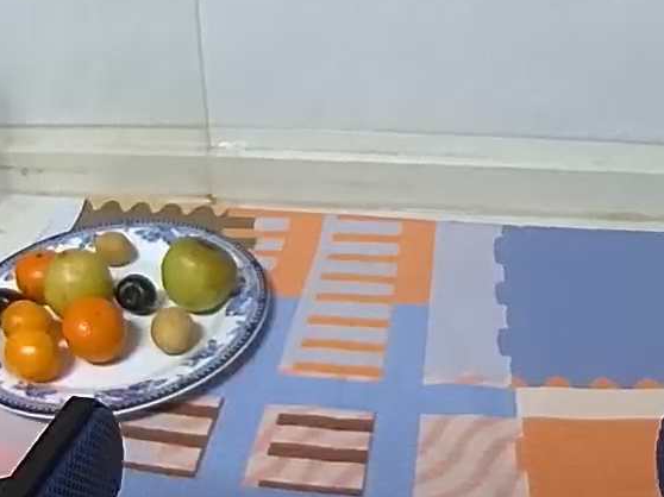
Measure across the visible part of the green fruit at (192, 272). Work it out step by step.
Physical span ≈ 4.8 cm
Edge pixels: (163, 258), (230, 292)
Apparent span = sqrt((230 - 163)^2 + (292 - 258)^2) = 75 px
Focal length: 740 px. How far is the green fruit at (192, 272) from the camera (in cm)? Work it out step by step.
Depth = focal length * physical span / apparent span = 740 * 4.8 / 75 = 47.4 cm
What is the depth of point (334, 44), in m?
0.556
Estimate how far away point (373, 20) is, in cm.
54.5
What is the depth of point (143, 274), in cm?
50.5
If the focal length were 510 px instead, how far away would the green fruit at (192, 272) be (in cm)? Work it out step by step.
Depth = focal length * physical span / apparent span = 510 * 4.8 / 75 = 32.6 cm
